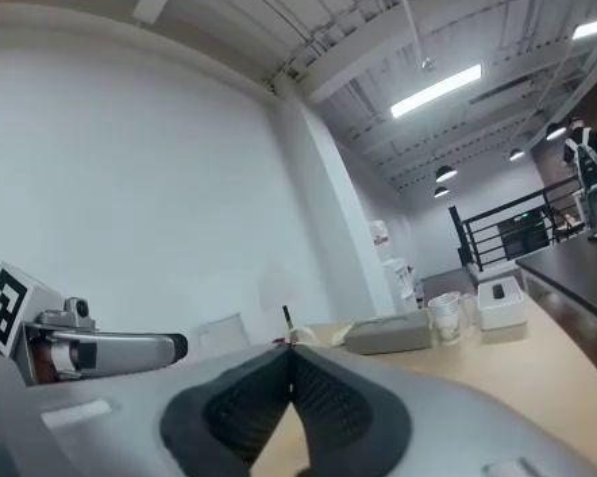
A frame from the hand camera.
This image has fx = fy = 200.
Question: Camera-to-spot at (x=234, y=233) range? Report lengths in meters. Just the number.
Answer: 0.98

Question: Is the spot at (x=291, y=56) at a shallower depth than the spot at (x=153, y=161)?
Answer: No

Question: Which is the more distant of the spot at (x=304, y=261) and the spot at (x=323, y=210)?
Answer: spot at (x=323, y=210)

